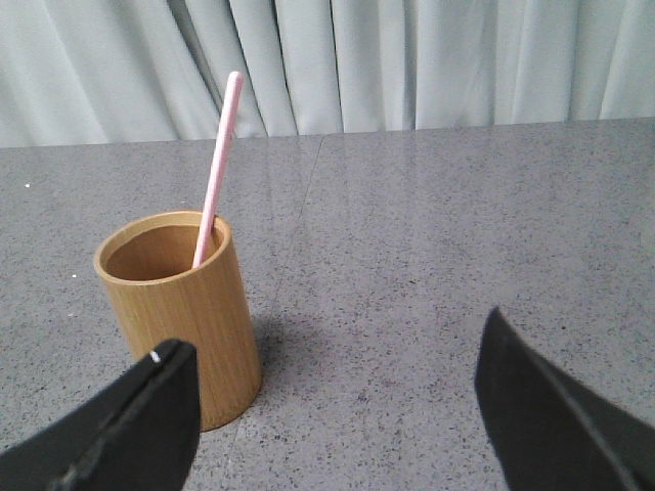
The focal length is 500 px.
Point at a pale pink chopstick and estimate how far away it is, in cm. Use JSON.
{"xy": [217, 165], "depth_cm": 32.4}
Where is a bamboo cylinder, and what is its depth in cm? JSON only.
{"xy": [185, 312], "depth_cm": 29.1}
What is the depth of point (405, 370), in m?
0.374
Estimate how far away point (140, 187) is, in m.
0.678
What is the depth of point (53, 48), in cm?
75.8
